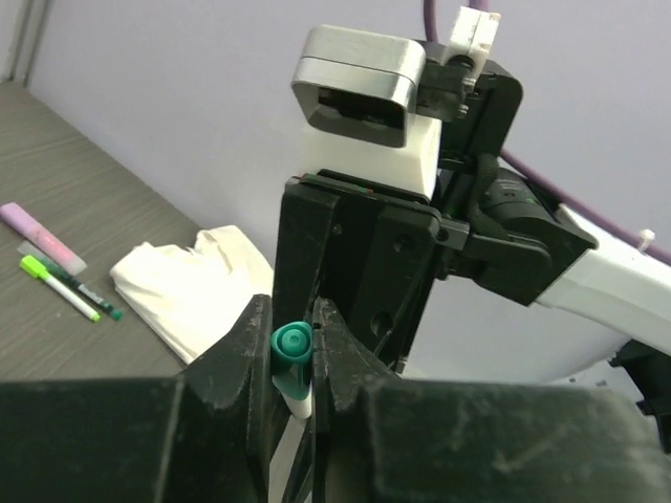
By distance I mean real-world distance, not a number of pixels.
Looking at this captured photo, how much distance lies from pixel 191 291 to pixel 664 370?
0.483 meters

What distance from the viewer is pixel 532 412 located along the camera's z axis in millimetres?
34

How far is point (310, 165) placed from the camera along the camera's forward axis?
19.5cm

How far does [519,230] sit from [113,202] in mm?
572

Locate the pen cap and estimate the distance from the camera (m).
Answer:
[291,343], 0.120 m

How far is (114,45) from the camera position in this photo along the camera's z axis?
663mm

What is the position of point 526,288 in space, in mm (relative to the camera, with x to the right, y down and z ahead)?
(110, 22, 272)

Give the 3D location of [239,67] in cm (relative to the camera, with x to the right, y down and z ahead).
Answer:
(-13.8, -26.4, 64.0)

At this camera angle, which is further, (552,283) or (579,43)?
(579,43)

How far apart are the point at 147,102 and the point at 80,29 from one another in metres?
0.146

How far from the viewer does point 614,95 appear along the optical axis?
56.0 cm

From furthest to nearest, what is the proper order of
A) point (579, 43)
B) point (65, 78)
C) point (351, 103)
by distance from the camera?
point (65, 78), point (579, 43), point (351, 103)

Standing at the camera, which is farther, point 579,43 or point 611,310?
point 579,43

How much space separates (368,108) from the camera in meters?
0.156

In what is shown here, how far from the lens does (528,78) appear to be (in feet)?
1.868

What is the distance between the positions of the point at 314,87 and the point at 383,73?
0.076ft

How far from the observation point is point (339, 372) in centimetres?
8.4

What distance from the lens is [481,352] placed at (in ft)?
2.462
